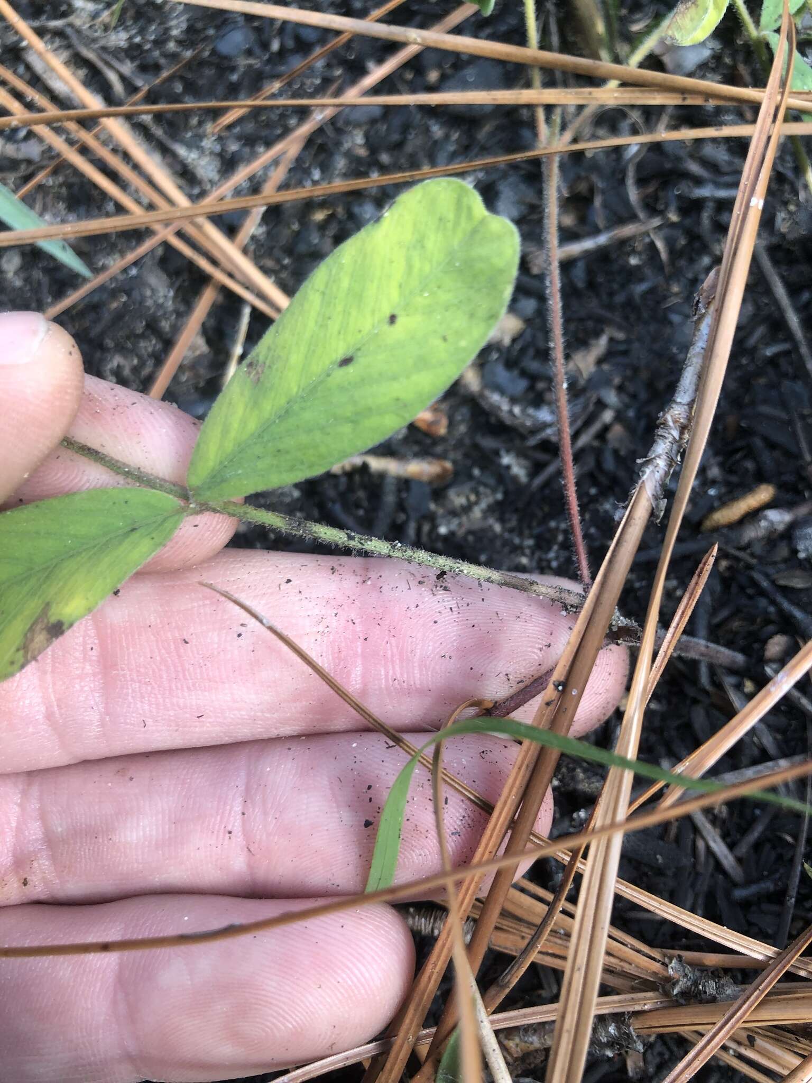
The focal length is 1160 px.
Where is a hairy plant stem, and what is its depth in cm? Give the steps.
Position in the image: (414, 556)
Endpoints: (62, 442), (744, 669)
Apparent span = √((744 − 62)² + (669 − 442)²) = 719 px
Real span ≈ 6.8 cm
Depth = focal length × real span / apparent span = 1160 × 6.8 / 719 = 11.0 cm
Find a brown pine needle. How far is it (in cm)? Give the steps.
Position in the image: (213, 286)
Endpoints: (150, 396), (302, 139)
Apparent span = √((302 − 150)² + (396 − 139)²) = 299 px
Real span ≈ 3.6 cm
Depth = focal length × real span / apparent span = 1160 × 3.6 / 299 = 14.0 cm
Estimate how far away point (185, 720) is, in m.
0.124
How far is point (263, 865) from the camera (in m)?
0.120
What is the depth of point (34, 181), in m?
0.138
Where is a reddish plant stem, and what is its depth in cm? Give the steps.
Position in the image: (559, 368)
Endpoints: (546, 161), (584, 586)
Apparent span = √((584 − 546)² + (586 − 161)²) = 427 px
Real span ≈ 4.3 cm
Depth = focal length × real span / apparent span = 1160 × 4.3 / 427 = 11.7 cm
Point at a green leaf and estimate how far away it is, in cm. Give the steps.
Position in the image: (361, 342)
Endpoints: (198, 498), (494, 216)
Apparent span = √((494 − 198)² + (498 − 216)²) = 409 px
Real span ≈ 3.3 cm
Depth = focal length × real span / apparent span = 1160 × 3.3 / 409 = 9.4 cm
